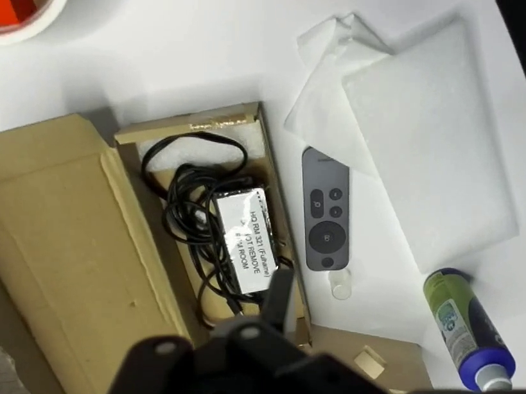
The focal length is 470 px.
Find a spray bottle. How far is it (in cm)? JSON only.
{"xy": [462, 323], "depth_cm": 44.9}
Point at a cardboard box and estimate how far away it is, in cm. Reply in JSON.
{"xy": [63, 244], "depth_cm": 40.1}
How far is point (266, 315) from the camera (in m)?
0.13
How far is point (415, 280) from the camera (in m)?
0.54
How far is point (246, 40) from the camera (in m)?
0.41
